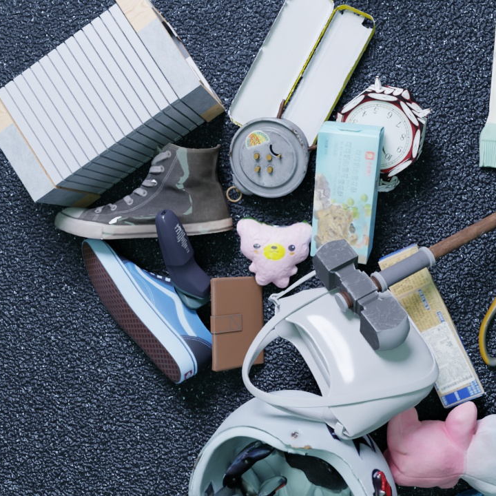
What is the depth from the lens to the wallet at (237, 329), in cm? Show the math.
Edge pixels: (235, 277), (235, 368)
True span parallel to the image plane: about 12.2 cm
Apparent span = 368 - 277 = 91 px
Focal length: about 630 px
Distance from the camera = focal length * true span / apparent span = 630 * 12.2 / 91 = 84.5 cm
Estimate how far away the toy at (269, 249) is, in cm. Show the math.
Edge pixels: (236, 229), (311, 229)
True span parallel to the image plane: about 10.1 cm
Apparent span = 311 - 236 = 75 px
Distance from the camera = focal length * true span / apparent span = 630 * 10.1 / 75 = 84.8 cm
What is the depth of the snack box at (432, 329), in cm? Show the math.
Edge pixels: (395, 251), (465, 402)
True span parallel to the image plane: about 21.4 cm
Apparent span = sqrt((465 - 395)^2 + (402 - 251)^2) = 166 px
Distance from the camera = focal length * true span / apparent span = 630 * 21.4 / 166 = 81.2 cm
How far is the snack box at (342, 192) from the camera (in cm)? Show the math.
Edge pixels: (373, 125), (359, 263)
True span parallel to the image plane: about 17.4 cm
Apparent span = sqrt((373 - 359)^2 + (263 - 125)^2) = 139 px
Distance from the camera = focal length * true span / apparent span = 630 * 17.4 / 139 = 78.9 cm
